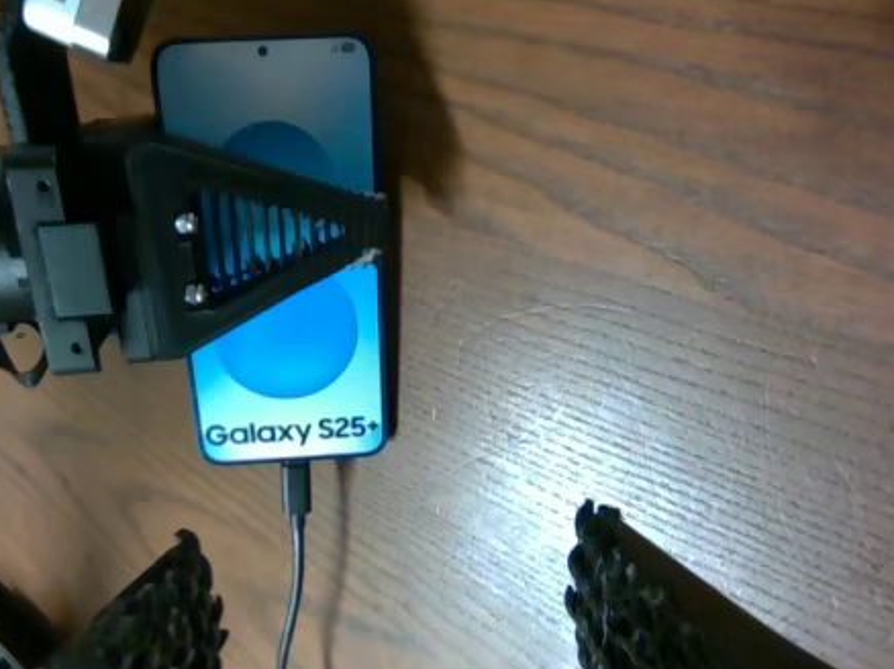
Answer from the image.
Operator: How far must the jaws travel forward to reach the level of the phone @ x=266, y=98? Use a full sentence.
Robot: Only counting the approach direction, the phone @ x=266, y=98 is forward of the fingertip plane by 0.159 meters.
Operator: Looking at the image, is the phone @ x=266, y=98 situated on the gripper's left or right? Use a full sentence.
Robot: Relative to my fingers, the phone @ x=266, y=98 is on my left.
